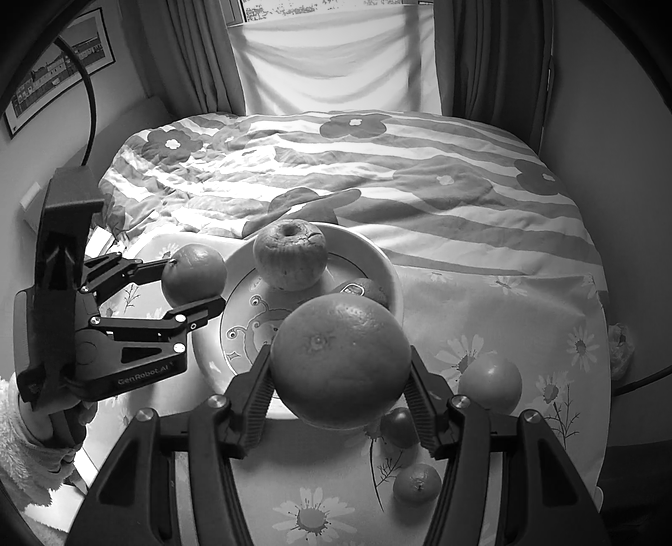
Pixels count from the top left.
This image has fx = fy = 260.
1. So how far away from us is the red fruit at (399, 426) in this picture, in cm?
16.7
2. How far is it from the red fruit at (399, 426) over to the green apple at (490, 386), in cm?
7.3
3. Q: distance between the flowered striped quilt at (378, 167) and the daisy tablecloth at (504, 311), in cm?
60.3
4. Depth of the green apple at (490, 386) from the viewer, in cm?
15.2
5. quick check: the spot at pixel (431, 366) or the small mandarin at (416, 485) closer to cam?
small mandarin at (416, 485)
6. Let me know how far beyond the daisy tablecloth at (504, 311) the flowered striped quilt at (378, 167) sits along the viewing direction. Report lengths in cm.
46.9
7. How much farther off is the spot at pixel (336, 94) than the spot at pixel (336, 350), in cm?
104.2
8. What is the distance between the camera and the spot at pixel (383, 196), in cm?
58.4
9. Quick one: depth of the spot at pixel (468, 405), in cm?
6.8
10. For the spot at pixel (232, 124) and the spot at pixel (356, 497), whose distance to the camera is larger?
spot at pixel (232, 124)
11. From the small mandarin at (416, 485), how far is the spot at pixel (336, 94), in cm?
155.0
